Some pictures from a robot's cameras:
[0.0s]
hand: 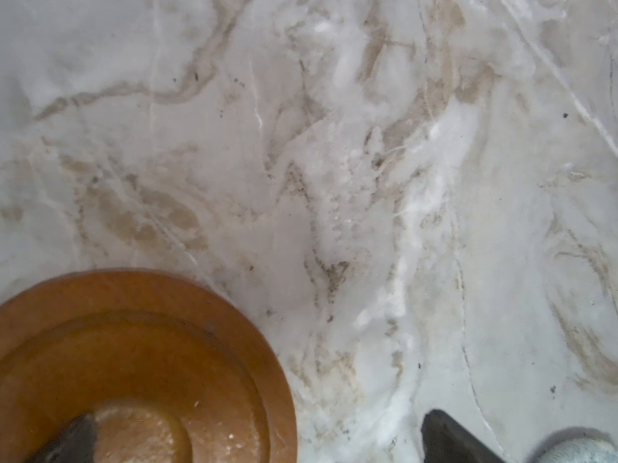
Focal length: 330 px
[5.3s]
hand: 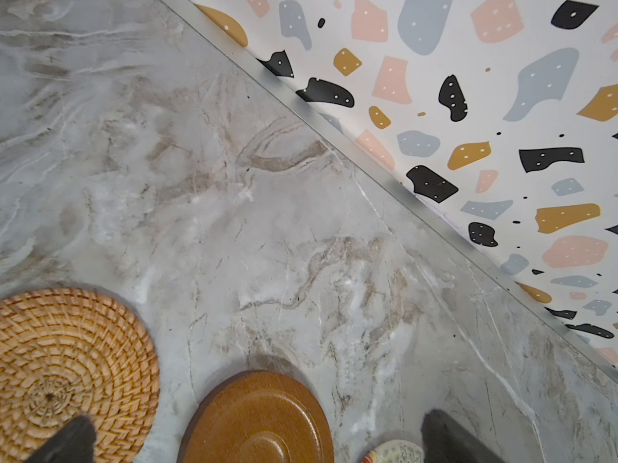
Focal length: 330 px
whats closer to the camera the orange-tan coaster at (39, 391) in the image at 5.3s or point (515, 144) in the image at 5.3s orange-tan coaster at (39, 391) in the image at 5.3s
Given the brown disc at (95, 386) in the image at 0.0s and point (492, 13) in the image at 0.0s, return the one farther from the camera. point (492, 13) in the image at 0.0s
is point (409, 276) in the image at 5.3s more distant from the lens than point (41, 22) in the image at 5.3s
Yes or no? Yes
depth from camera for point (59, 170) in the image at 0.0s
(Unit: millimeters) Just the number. 89
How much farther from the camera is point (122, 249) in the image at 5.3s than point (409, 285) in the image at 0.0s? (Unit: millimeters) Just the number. 43
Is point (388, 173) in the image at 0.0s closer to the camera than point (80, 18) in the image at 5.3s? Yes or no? Yes
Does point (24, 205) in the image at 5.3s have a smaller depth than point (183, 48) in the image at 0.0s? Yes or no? No
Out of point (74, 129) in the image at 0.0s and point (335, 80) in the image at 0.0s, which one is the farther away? point (335, 80) in the image at 0.0s
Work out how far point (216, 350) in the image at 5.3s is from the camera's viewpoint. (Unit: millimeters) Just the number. 211
